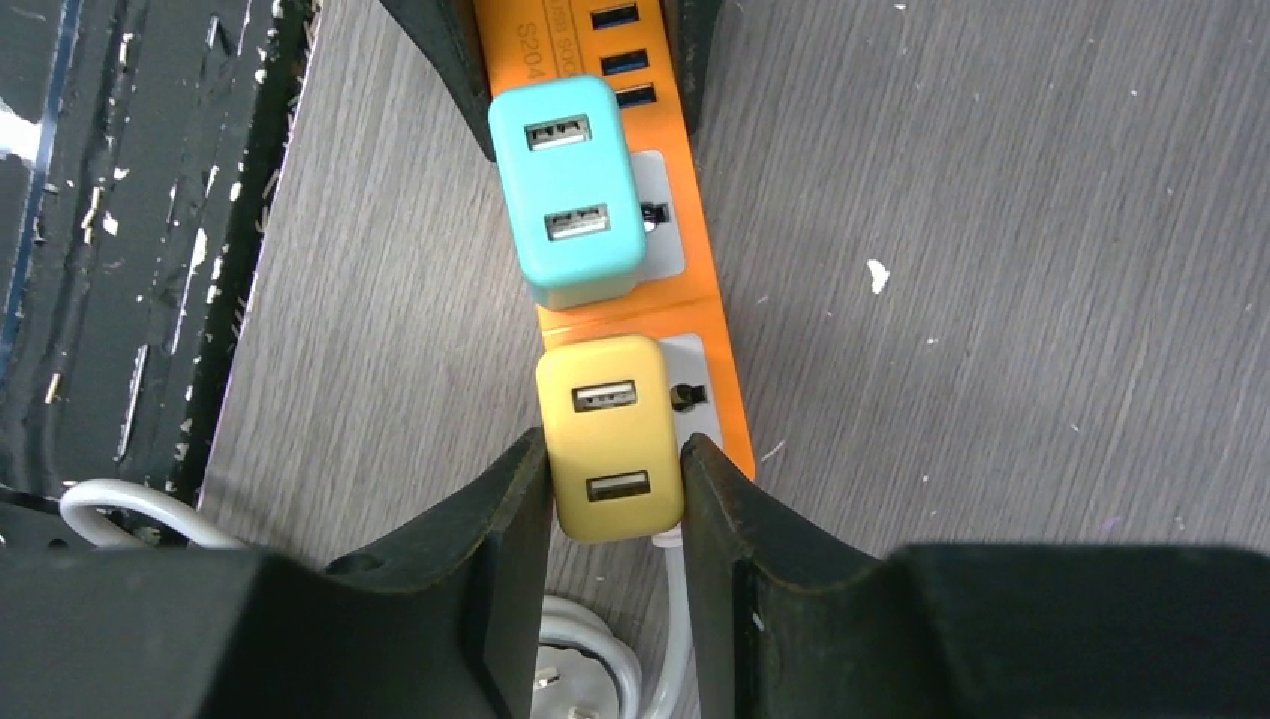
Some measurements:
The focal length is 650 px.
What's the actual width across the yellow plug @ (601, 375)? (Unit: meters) 0.025 m.
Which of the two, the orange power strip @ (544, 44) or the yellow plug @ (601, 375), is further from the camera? The orange power strip.
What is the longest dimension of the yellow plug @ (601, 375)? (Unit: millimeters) 41 mm.
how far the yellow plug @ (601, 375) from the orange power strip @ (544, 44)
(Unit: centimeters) 9.6 cm.
